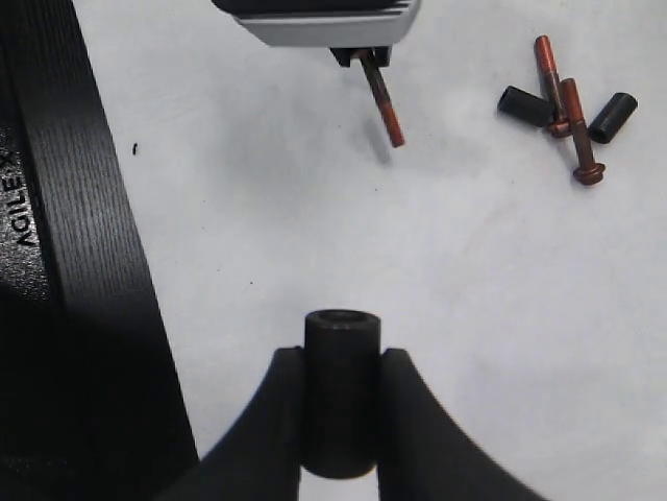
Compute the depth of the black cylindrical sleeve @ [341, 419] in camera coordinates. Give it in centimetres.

10.4cm, roughly.

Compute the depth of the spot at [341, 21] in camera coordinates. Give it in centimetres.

18.7cm, roughly.

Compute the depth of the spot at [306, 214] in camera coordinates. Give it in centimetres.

35.5cm, roughly.

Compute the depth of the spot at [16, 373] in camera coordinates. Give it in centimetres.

33.2cm, roughly.

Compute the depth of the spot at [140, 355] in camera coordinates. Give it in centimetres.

33.9cm, roughly.

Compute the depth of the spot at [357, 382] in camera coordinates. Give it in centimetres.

10.5cm, roughly.

